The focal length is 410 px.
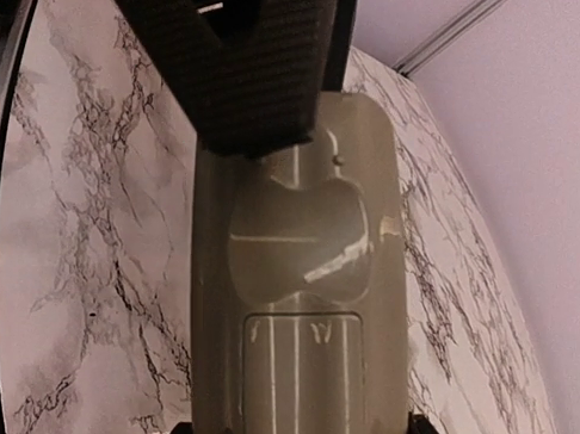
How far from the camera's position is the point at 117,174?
9.89 inches

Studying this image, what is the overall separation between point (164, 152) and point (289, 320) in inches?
9.37

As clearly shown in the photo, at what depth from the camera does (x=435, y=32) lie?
79.5 cm

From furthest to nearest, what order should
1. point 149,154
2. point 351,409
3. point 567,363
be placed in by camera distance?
point 567,363
point 149,154
point 351,409

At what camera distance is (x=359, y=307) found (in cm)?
8.0

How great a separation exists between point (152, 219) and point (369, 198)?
197 millimetres

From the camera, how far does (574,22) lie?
0.59m

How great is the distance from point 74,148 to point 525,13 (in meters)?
0.83

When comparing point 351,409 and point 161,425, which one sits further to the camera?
point 161,425

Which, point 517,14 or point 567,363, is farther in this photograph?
point 517,14

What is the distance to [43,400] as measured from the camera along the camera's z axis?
0.522 feet

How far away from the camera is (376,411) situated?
76 mm

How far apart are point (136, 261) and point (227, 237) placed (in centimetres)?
16.9

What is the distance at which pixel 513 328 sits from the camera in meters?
0.56

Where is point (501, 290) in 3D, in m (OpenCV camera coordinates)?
(0.338, 0.115, 0.591)

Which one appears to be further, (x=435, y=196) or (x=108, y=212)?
(x=435, y=196)

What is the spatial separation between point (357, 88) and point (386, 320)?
54.7 centimetres

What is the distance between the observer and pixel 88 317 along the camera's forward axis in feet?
0.64

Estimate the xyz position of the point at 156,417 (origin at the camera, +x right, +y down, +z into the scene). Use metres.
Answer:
(-0.071, 0.106, 0.192)

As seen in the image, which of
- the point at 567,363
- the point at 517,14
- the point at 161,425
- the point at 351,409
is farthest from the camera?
the point at 517,14

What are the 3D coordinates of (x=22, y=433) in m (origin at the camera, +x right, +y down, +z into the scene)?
(-0.125, 0.099, 0.144)

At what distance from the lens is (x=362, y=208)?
0.284 feet

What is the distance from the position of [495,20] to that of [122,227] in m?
0.82
